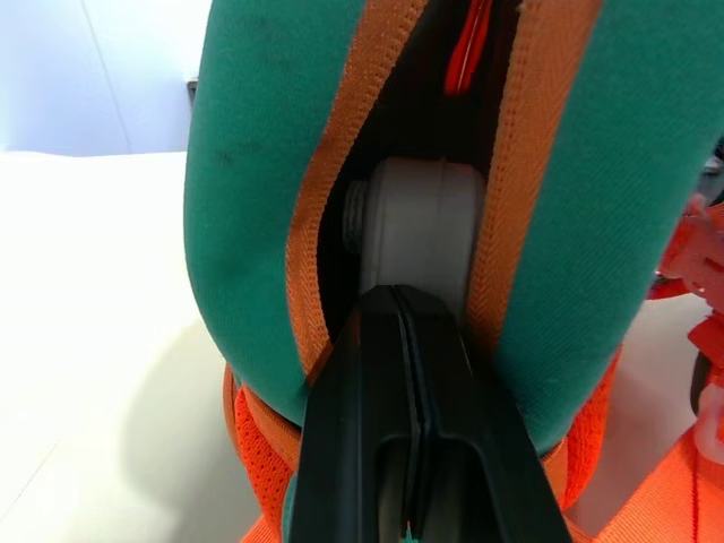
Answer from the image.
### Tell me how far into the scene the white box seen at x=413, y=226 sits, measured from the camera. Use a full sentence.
The range from the camera to the white box seen at x=413, y=226 is 8.2 centimetres.

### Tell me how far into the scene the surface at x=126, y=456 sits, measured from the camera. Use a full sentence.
The range from the camera to the surface at x=126, y=456 is 21.5 centimetres.

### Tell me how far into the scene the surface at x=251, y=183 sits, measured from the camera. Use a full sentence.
The range from the camera to the surface at x=251, y=183 is 7.0 centimetres.

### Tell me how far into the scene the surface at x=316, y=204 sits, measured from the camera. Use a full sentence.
The range from the camera to the surface at x=316, y=204 is 7.4 centimetres.

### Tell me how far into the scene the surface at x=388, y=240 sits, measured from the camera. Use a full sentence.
The range from the camera to the surface at x=388, y=240 is 8.3 centimetres.

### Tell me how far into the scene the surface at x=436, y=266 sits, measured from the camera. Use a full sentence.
The range from the camera to the surface at x=436, y=266 is 8.3 centimetres.

